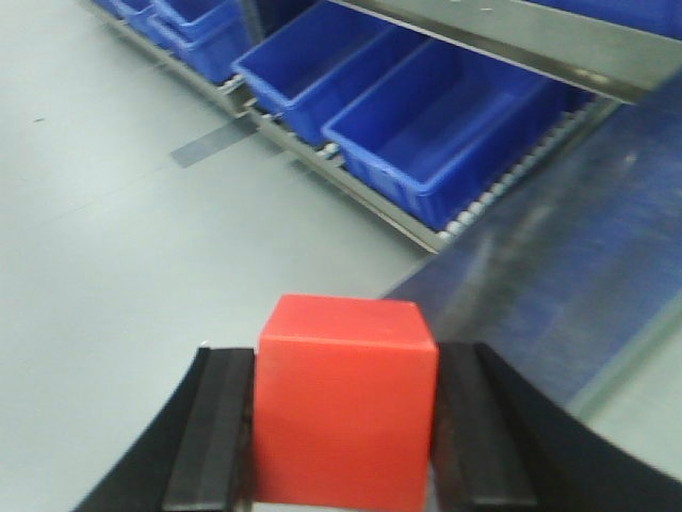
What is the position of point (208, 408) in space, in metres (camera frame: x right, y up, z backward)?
(-0.024, -0.031, -0.097)

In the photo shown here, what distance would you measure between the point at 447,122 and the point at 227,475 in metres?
1.202

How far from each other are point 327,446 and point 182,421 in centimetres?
3.2

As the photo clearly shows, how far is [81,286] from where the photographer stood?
1.494 metres

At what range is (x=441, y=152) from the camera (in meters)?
1.182

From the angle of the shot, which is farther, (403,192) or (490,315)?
(403,192)

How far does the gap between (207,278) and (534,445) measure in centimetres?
138.3

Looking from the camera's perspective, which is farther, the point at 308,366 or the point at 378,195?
the point at 378,195

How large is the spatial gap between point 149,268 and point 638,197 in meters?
1.356

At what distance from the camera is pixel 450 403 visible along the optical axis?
0.098 meters

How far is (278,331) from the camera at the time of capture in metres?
0.107

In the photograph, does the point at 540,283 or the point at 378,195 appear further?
the point at 378,195

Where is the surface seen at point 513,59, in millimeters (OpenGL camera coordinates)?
(206, 214, -634)

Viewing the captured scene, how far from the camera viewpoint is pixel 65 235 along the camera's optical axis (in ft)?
5.383

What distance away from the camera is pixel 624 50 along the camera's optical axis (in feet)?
1.644

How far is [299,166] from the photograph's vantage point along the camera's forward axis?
155.2 centimetres

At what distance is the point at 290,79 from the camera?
1.421 meters

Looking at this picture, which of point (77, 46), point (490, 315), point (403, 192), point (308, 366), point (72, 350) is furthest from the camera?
point (77, 46)

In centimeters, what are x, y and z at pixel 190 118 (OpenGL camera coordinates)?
(-52.1, 41.6, -183.7)

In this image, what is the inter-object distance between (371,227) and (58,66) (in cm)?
176.2

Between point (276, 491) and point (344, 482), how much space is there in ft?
0.047

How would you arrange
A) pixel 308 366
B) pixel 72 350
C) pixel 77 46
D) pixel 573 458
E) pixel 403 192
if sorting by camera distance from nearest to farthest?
pixel 573 458
pixel 308 366
pixel 403 192
pixel 72 350
pixel 77 46

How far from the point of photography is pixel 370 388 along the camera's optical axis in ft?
0.348
